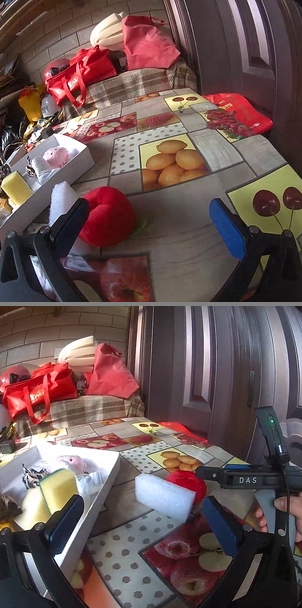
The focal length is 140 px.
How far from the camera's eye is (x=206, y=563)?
12.8 centimetres

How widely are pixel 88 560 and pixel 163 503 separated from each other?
0.124 meters

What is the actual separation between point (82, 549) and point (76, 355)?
0.848 meters

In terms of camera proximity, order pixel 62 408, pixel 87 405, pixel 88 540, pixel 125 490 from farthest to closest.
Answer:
pixel 87 405, pixel 62 408, pixel 125 490, pixel 88 540

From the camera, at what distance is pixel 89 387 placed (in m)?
0.668

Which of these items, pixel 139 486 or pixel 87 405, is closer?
pixel 139 486

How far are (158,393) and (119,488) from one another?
74.9 centimetres

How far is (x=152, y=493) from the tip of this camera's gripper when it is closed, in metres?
0.067

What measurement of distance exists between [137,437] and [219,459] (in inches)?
10.80

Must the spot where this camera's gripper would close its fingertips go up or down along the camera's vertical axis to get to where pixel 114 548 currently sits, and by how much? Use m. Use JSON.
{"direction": "down", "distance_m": 0.075}

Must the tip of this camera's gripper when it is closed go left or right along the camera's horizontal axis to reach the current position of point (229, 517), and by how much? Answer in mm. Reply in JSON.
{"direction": "right", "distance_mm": 58}

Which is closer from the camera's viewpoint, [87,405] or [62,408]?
[62,408]

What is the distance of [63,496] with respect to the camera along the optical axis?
125 millimetres

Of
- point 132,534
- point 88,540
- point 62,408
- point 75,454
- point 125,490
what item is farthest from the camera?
point 62,408

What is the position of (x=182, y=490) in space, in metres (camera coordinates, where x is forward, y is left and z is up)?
(0.176, -0.041, -0.042)

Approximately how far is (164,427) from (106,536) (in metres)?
0.516

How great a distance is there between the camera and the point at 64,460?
23.2cm

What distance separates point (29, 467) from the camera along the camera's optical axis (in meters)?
0.258

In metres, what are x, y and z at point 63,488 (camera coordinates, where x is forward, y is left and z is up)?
(0.125, 0.089, -0.033)

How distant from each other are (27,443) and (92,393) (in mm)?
440

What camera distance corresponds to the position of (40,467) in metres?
0.266

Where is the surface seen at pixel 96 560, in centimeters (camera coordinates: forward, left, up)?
(12.4, 6.1, -11.9)

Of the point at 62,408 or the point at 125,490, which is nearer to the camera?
the point at 125,490

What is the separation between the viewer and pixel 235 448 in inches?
19.53

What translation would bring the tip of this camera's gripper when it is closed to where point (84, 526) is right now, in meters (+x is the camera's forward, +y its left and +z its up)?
(0.000, 0.064, -0.040)

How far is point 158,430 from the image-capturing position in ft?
1.834

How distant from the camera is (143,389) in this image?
0.825m
